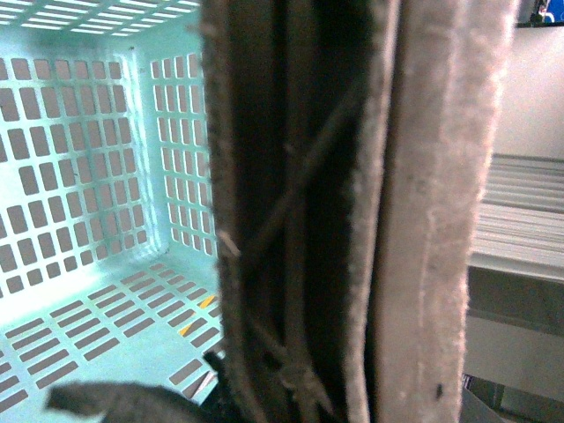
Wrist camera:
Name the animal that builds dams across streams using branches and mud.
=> Beaver
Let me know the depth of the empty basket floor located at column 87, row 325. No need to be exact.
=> 276 millimetres.
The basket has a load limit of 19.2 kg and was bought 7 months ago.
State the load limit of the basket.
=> 19.2 kg
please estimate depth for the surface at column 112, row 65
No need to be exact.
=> 282 millimetres.
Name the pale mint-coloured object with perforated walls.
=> A basket
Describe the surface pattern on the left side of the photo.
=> Rows of slots or holes
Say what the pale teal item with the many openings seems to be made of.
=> Plastic
